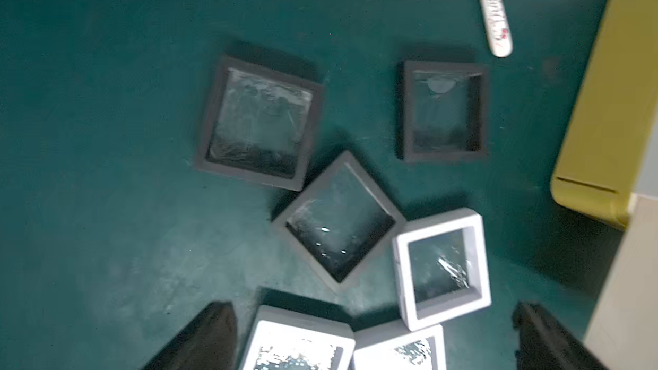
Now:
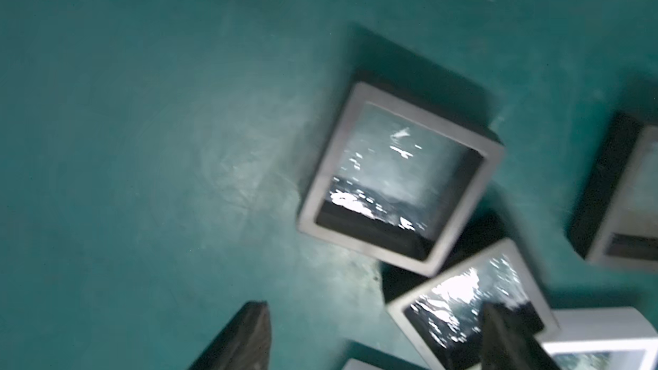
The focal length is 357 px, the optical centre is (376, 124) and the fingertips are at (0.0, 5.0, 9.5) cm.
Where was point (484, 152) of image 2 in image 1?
[313, 91]
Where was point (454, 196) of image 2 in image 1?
[302, 128]
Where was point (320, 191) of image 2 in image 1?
[203, 134]
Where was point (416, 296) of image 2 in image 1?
[293, 211]
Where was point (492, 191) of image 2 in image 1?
[335, 131]
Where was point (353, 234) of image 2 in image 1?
[234, 165]
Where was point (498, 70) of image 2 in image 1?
[316, 49]
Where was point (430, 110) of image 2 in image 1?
[273, 69]
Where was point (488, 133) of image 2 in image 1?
[314, 82]
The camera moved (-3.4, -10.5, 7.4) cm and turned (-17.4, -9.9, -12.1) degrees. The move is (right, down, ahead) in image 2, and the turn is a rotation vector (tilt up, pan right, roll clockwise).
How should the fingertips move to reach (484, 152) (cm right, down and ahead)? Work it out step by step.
In image 1: (313, 91)
Lens distortion: small
With the camera's turn undone = (313, 91) rotated by (17.4, 9.9, 12.1) degrees = (394, -30)
Parallax in y = -30 - 152 = -182 px
Pixels from centre = -30 - 124 = -154 px
Depth = (focal length * move down - pixels from centre * move ahead) / parallax = (357 * (-10.5) - (-154) * 7.4) / (-182) = (-3748.5 - (-1139.6)) / (-182) = -2608.9 / (-182) = 14.3 cm
Right of the camera = (x - centre x) * depth / focal length = (484 - 376) * 14.3 / 357 = 4.3 cm
Down from the camera = (y - centre y) * depth / focal length = (152 - 124) * 14.3 / 357 = 1.1 cm
Offset = (right, down, depth) - fingertips = (4.3, 1.1, 14.3) - (0.0, 5.0, 9.5) = (4.3, -3.9, 4.8) cm
Between the fingers? no
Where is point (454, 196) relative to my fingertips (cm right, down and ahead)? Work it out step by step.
In image 1: (302, 128)
Lens distortion: small
With the camera's turn undone = (302, 128) rotated by (17.4, 9.9, 12.1) degrees = (375, 8)
Parallax in y = 8 - 196 = -188 px
Pixels from centre = 8 - 124 = -116 px
Depth = (focal length * move down - pixels from centre * move ahead) / parallax = (357 * (-10.5) - (-116) * 7.4) / (-188) = (-3748.5 - (-858.4)) / (-188) = -2890.1 / (-188) = 15.4 cm
Right of the camera ≈ 3.4 cm
Down from the camera ≈ 2.9 cm
Offset = (right, down, depth) - fingertips = (3.4, 2.9, 15.4) - (0.0, 5.0, 9.5) = (3.4, -2.1, 5.9) cm
Between the fingers? no
